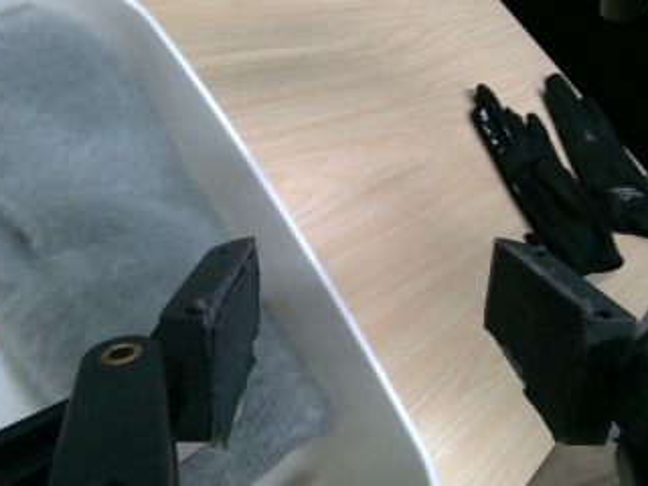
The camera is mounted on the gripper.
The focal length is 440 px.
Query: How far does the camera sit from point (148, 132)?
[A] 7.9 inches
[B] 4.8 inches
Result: A
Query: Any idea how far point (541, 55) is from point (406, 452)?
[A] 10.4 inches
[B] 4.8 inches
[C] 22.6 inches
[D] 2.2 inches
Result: C
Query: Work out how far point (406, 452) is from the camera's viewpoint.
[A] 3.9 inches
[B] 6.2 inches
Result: B
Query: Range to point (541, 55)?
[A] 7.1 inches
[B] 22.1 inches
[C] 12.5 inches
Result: B
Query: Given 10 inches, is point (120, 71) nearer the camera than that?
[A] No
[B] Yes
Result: B
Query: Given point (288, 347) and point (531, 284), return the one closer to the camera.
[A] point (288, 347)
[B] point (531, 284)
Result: B
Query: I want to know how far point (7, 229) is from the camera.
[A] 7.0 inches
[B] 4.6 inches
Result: A
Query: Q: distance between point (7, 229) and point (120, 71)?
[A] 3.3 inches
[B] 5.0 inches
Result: A
